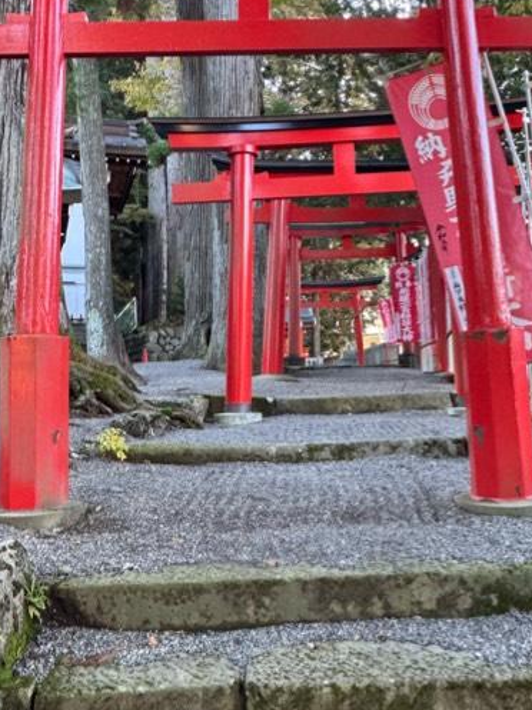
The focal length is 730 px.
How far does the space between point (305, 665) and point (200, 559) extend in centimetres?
79

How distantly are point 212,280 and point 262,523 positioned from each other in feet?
32.2

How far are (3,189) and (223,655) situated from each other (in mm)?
5254

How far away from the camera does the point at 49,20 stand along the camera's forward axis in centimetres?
344

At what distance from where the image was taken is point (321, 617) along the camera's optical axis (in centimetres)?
238

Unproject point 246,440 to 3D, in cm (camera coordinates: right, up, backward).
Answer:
(-14, -62, -549)

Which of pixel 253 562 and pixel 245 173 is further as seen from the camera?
pixel 245 173

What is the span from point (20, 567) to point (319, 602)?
0.94 m

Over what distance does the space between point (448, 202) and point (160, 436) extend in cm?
283

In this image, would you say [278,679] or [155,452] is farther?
[155,452]

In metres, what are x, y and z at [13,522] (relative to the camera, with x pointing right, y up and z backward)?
(-1.05, -0.69, -3.18)

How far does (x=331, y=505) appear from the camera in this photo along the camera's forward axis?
143 inches

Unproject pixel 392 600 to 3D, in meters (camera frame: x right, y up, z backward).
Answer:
(0.40, -0.77, -2.40)

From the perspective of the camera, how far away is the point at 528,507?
324 cm

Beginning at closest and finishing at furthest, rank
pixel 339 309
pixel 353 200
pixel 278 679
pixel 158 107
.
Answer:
pixel 278 679, pixel 353 200, pixel 158 107, pixel 339 309

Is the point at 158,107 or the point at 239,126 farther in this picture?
the point at 158,107

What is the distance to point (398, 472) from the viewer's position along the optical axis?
4.46 m

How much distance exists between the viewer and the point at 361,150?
44.9 ft

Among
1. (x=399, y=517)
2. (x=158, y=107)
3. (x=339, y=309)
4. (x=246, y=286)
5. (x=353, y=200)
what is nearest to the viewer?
(x=399, y=517)

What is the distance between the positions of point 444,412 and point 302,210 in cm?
512

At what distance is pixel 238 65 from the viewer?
10584 millimetres

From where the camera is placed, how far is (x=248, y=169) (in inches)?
291

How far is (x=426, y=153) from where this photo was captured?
444 centimetres
